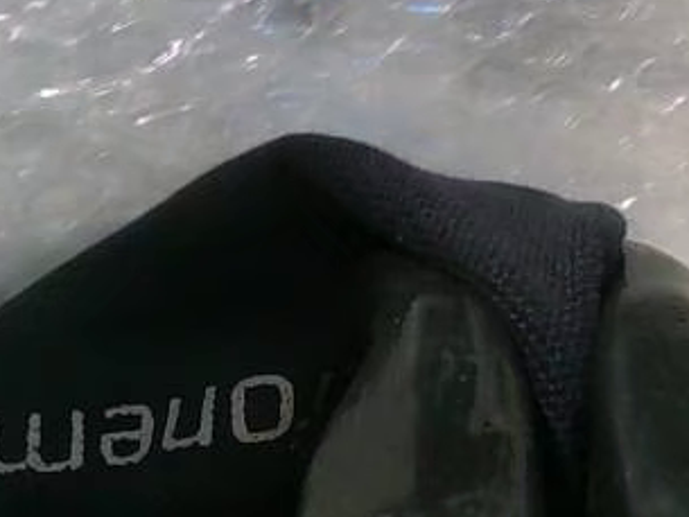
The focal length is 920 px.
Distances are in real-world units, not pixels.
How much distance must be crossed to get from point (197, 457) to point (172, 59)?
48 mm

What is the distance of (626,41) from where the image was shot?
124 millimetres

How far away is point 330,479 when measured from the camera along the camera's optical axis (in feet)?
0.205

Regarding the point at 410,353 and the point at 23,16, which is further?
the point at 23,16

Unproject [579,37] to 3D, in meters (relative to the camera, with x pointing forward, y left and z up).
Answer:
(0.122, -0.032, 0.030)

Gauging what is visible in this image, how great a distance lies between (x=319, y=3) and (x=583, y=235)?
0.055m

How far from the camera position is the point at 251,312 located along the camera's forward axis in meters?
0.115

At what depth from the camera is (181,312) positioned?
0.388 ft

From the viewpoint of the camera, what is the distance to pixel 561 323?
0.070 meters

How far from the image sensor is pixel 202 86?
0.386 ft

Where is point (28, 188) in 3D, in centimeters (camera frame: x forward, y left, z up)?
(12.0, 3.9, 0.9)

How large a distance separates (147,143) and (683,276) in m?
0.070

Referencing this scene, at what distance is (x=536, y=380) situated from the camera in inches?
2.68

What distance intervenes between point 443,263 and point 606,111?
66 millimetres

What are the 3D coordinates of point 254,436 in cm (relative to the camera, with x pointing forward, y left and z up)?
(11.0, 1.0, -2.0)

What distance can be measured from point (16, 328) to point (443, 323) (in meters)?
0.074

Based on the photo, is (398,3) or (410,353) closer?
(410,353)

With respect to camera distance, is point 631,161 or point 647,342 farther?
point 631,161

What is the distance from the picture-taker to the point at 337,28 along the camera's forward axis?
0.119 m

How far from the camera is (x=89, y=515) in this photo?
124mm

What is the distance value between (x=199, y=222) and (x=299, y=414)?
28 millimetres
